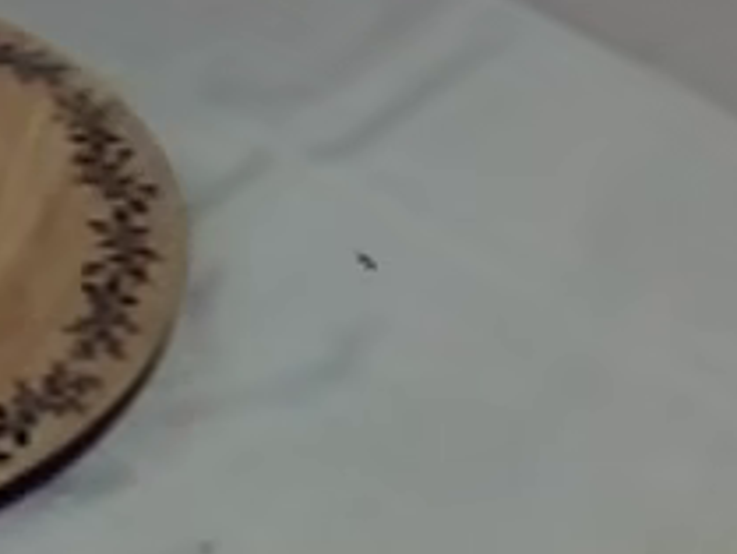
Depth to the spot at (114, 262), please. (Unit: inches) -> 16.7in
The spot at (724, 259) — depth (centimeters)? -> 55.0cm
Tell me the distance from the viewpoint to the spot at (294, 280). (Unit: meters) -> 0.459m
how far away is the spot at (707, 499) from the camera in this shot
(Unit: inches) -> 17.0in
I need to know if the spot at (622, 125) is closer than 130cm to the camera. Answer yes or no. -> Yes
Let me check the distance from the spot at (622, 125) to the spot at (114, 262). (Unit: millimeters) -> 279mm
